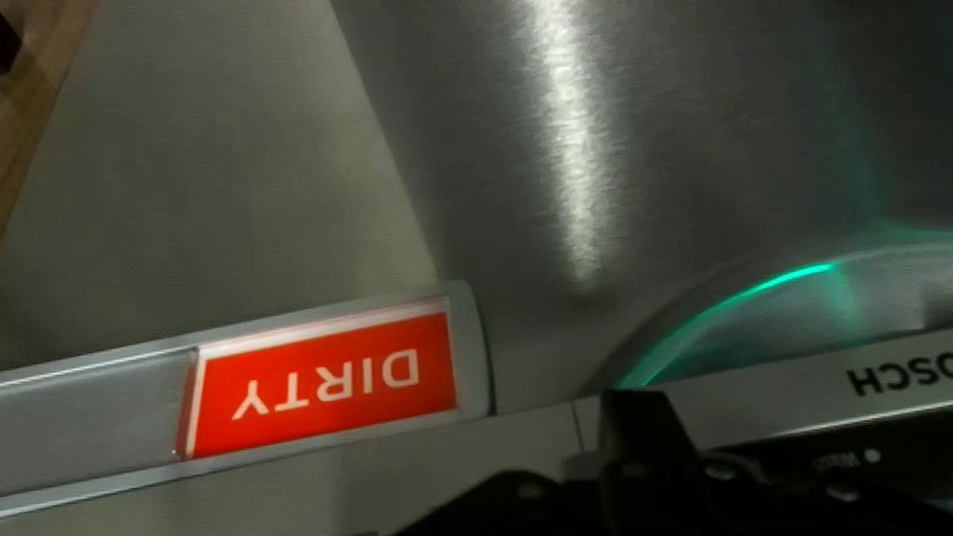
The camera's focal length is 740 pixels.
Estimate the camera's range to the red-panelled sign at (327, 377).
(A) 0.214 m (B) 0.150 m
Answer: A
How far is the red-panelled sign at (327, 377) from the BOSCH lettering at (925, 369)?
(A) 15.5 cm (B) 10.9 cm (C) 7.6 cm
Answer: A
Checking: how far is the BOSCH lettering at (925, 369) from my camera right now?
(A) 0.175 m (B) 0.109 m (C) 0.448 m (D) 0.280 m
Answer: A
